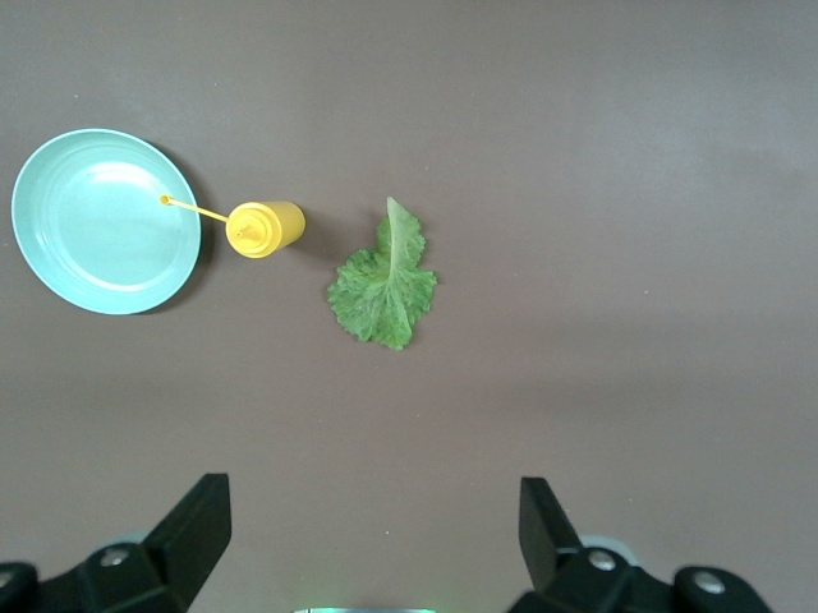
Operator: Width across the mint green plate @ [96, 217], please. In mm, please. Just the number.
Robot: 198
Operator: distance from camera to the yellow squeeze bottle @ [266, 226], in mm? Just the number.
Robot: 418
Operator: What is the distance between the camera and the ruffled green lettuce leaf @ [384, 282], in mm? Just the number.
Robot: 563
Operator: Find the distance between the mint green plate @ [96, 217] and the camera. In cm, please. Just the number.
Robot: 54.8
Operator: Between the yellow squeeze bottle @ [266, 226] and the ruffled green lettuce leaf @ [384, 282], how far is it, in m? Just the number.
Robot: 0.176
